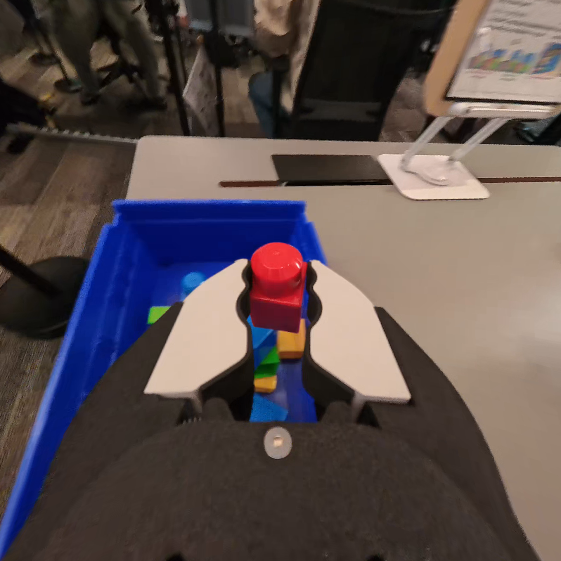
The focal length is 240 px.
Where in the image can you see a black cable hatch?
(327, 168)

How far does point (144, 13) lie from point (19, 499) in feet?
8.32

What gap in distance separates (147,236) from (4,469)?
1.06 m

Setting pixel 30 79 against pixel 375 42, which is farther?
pixel 30 79

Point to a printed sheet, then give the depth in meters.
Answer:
[510, 55], 0.347 meters

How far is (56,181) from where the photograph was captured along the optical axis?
142.7cm

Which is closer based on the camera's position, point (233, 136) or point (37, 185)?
point (37, 185)

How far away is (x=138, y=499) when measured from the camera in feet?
0.14

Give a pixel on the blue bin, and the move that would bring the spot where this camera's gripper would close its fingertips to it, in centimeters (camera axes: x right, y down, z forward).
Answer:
(209,209), offset (-8.2, -7.3, 13.0)

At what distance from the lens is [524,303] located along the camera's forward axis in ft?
1.24

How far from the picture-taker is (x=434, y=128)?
448 millimetres

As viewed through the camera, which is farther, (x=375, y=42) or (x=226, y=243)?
(x=375, y=42)

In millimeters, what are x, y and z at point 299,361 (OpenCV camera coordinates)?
(23, 96, 281)

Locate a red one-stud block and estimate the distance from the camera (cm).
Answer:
(278, 291), 12.2 cm

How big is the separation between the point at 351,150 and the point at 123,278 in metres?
0.57

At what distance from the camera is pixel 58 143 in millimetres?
1626

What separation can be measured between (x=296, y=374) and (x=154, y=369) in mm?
228

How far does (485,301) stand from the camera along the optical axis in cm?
37.1

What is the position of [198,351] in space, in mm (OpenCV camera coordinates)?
(-25, 22, 73)

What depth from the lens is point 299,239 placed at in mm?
298

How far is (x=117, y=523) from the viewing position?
0.128 ft
